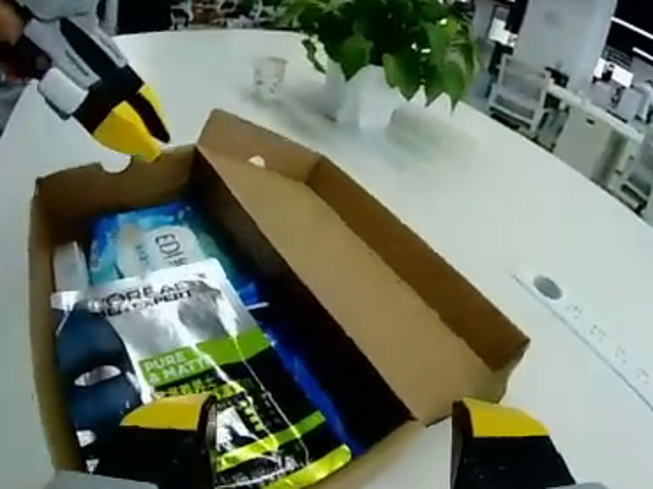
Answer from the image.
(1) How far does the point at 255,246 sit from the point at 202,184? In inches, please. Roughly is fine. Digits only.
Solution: 4
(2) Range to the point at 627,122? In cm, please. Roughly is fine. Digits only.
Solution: 363
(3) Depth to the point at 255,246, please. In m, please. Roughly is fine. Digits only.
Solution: 0.25
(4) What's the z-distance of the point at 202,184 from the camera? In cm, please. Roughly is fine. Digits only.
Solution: 31
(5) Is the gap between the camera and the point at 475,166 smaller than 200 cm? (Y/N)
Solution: Y.
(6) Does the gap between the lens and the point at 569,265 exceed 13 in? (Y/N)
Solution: Y.
